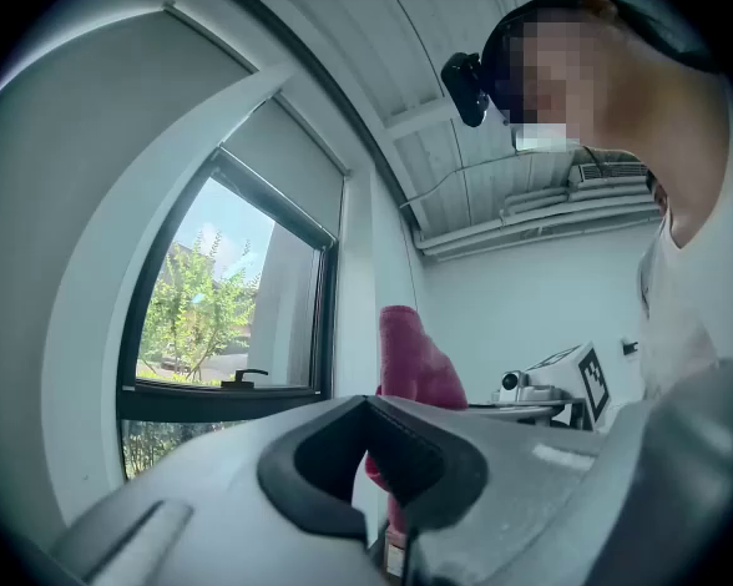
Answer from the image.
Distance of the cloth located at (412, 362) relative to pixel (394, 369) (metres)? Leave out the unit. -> 0.013
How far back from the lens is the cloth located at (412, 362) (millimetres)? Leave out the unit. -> 120
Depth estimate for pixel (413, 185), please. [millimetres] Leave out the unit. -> 1579
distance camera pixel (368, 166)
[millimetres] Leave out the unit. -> 1243
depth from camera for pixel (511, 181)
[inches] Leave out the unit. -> 62.4
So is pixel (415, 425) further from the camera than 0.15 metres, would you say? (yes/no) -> No
